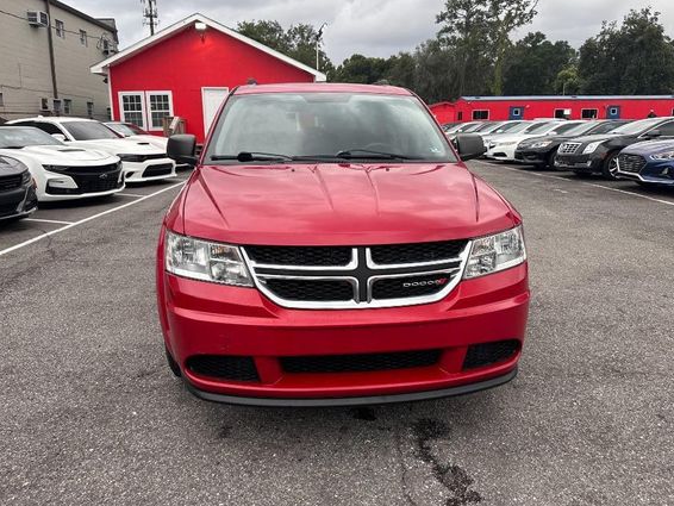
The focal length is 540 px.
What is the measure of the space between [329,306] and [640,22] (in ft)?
246

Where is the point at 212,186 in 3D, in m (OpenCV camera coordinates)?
(-0.63, -0.34, 2.77)

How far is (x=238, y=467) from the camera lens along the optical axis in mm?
2321

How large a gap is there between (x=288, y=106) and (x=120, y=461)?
7.78 feet

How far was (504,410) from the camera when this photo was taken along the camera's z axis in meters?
2.73

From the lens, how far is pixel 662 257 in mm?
5750

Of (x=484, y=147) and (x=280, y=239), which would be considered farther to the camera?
(x=484, y=147)

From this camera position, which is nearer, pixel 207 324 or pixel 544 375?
pixel 207 324

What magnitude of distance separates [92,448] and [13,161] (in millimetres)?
6485

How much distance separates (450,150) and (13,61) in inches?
1036

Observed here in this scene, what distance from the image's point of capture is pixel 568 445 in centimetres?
243

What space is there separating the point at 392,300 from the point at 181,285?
876 millimetres

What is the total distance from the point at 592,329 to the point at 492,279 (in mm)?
1892

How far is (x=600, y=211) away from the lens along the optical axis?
8.77m

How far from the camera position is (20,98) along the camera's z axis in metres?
24.4

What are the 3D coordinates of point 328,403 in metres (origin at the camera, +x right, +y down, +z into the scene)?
(-0.04, 0.60, 2.20)

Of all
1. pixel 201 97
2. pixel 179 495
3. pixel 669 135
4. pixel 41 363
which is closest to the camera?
pixel 179 495

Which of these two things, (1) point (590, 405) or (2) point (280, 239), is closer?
(2) point (280, 239)

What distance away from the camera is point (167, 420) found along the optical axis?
2.67 meters

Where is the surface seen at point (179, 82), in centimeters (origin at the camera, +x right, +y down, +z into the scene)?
(-640, -692, 2223)

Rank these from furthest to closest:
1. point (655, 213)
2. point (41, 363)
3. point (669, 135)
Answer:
point (669, 135)
point (655, 213)
point (41, 363)

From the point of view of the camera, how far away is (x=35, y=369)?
10.8 ft

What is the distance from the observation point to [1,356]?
3.47 metres
